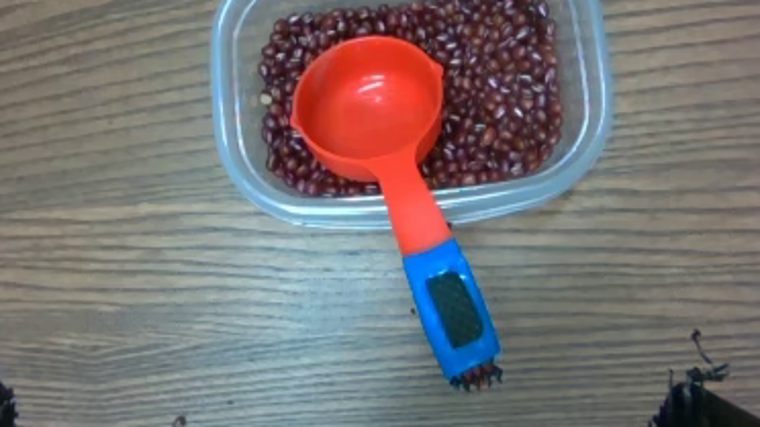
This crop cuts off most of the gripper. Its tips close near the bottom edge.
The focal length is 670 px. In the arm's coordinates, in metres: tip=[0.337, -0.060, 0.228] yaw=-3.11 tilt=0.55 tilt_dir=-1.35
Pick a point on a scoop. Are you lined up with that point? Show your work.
Scoop: pixel (368, 95)
Where the gripper would land: (395, 298)
Error right in the image: about -0.011 m
Error up in the image: about 0.094 m
Image right, in the arm's axes = (cos(yaw), sin(yaw)) = (cos(-3.11), sin(-3.11)) = (-1.000, -0.032)
Image up, in the arm's axes = (-sin(yaw), cos(yaw)) = (0.032, -1.000)
Move = error right * image right + error up * image up = -0.011 * (-1.000, -0.032) + 0.094 * (0.032, -1.000) = (0.014, -0.094) m
Goal = tip + move = (0.337, -0.060) + (0.014, -0.094) = (0.351, -0.154) m
Distance to move = sqrt(0.014^2 + (-0.094)^2) = 0.095 m
Lined up (within 0.02 m)? 0.095 >= 0.02, so no
